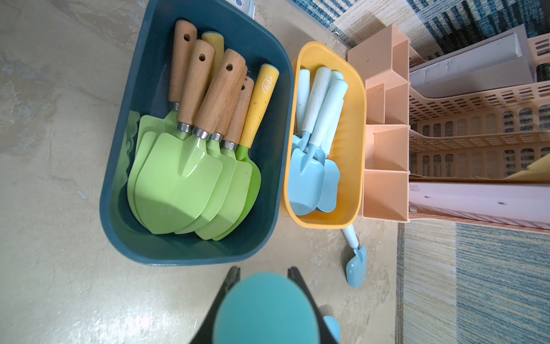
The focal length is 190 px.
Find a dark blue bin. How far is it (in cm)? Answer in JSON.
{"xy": [243, 26], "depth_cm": 21.4}
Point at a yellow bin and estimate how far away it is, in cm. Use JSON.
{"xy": [316, 56], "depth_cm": 29.1}
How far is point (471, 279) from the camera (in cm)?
46.0
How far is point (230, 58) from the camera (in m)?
0.196
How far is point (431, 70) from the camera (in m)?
0.378
